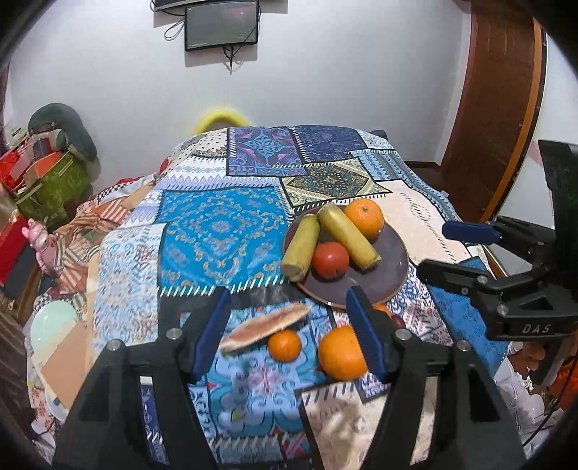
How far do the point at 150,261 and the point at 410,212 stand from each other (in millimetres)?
493

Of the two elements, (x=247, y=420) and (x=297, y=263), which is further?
(x=297, y=263)

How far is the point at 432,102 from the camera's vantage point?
144.2 cm

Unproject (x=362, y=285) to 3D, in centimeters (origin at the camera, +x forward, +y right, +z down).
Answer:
(29.8, 10.4, 7.4)

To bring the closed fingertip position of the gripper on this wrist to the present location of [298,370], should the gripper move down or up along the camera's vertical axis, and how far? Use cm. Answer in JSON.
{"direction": "down", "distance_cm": 11.9}

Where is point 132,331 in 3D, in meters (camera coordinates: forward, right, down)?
(0.223, -0.212, 0.132)

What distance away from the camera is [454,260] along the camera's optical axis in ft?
1.116

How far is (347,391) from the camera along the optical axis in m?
0.190

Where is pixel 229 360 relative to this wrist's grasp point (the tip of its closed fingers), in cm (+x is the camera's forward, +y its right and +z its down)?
(8.2, -6.7, 10.8)

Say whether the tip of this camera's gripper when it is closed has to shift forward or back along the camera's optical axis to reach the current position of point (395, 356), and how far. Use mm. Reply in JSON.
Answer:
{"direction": "back", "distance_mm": 66}

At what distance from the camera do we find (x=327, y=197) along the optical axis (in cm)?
45.9

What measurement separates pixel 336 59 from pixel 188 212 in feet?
4.534

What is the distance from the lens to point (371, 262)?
295 mm

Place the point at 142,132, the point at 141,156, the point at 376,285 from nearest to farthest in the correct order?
the point at 376,285 < the point at 142,132 < the point at 141,156

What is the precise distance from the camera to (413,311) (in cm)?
26.4

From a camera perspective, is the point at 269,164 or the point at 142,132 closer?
the point at 269,164

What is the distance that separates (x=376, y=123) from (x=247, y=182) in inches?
58.28

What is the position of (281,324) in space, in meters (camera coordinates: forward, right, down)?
(0.222, -0.009, 0.097)

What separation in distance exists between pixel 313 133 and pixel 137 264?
2.004ft

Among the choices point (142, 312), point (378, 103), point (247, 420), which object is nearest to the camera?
point (247, 420)

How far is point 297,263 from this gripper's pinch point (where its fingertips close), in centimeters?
13.5

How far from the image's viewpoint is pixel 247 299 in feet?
0.912

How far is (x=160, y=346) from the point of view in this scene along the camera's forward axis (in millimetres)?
64

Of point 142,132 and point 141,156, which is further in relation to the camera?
point 141,156

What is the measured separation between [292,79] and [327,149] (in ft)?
2.884

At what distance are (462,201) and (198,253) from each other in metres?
2.170

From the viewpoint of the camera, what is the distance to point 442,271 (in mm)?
117
